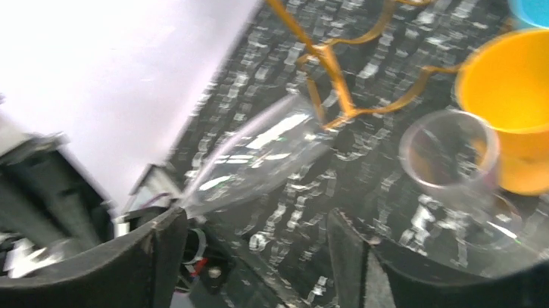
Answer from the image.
With respect to the gripper tips, the lateral displacement of the yellow bowl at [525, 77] is 221mm right.
In the pointing direction, the distance still to close between the jaws and the yellow bowl is 151mm.
